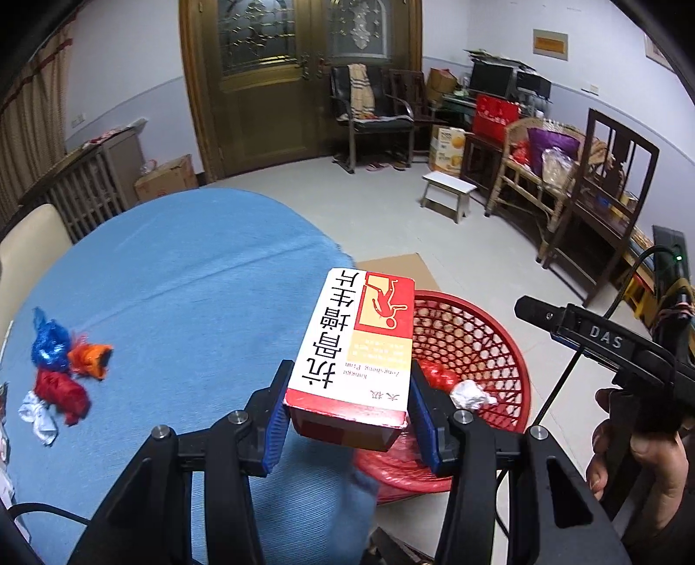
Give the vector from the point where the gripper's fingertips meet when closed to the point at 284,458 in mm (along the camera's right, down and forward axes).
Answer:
(-45, 81, 36)

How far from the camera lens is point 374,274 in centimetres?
14.0

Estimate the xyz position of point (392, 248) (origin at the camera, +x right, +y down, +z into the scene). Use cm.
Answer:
(24.6, -26.7, 137.4)

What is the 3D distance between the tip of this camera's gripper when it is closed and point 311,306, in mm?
143

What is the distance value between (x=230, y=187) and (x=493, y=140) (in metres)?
2.165

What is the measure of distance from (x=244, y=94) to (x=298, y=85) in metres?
0.498

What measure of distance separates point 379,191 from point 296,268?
1.729 m

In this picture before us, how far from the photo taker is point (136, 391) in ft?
0.647

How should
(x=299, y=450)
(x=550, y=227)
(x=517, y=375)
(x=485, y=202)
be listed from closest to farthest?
(x=299, y=450) → (x=517, y=375) → (x=550, y=227) → (x=485, y=202)

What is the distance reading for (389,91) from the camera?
2005mm

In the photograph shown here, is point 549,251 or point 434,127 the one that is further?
point 434,127

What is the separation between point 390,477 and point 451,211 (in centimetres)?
165.1

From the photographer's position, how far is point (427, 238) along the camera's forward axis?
1426 millimetres

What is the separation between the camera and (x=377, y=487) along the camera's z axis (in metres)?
0.208

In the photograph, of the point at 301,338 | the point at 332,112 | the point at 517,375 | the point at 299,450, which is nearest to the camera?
the point at 299,450

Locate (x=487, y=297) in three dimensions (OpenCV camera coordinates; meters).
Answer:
(0.657, -0.010, 1.124)

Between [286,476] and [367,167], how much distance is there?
2.444 m

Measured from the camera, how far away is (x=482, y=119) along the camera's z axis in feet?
4.598

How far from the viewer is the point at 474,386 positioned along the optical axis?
0.307 m

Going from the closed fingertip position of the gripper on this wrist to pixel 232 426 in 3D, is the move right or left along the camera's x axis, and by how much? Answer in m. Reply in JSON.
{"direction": "left", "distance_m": 0.036}

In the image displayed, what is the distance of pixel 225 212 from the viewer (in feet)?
1.393

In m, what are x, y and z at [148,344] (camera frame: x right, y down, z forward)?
(-0.221, 0.051, 0.236)

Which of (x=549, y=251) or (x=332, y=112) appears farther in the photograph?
(x=332, y=112)

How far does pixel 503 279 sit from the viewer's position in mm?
1194

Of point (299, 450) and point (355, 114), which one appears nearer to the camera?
point (299, 450)

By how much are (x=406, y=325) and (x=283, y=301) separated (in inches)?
7.09

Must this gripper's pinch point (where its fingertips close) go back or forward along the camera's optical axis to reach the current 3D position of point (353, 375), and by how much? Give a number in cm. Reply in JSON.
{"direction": "back", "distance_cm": 2.9}
